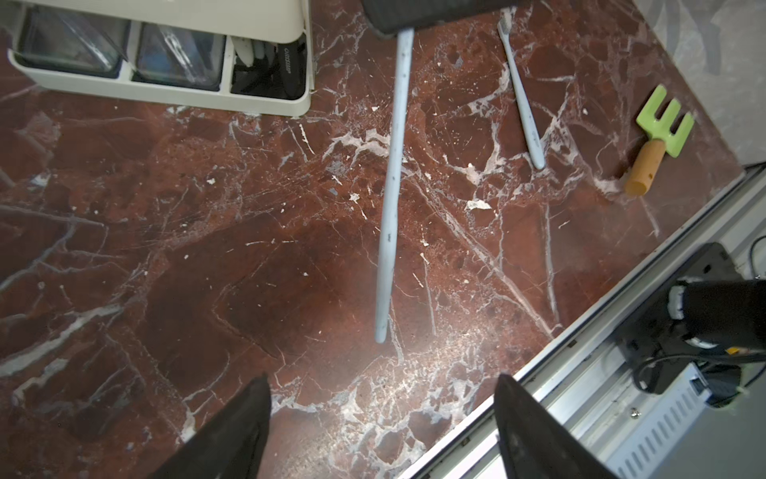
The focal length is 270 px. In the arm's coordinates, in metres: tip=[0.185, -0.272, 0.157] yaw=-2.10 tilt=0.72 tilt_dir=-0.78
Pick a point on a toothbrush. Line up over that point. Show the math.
Toothbrush: pixel (504, 27)
Going straight down, the gripper lands at: (346, 338)
Offset right in the image ≈ 0.184 m
Offset up in the image ≈ 0.337 m
Image right, in the arm's axes = (cos(yaw), sin(yaw)) = (cos(-2.10), sin(-2.10)) = (-0.505, -0.863)
Image up, in the arm's axes = (-sin(yaw), cos(yaw)) = (0.863, -0.505)
Move = offset right × image right + offset up × image up = 0.184 × (-0.505, -0.863) + 0.337 × (0.863, -0.505) = (0.198, -0.329) m
New position = tip + move = (0.185, -0.272) + (0.198, -0.329) = (0.383, -0.601) m
Length of the move = √(0.198² + (-0.329)²) = 0.384 m
Lined up before the move (within 0.02 m)? 0.384 ≥ 0.02, so no
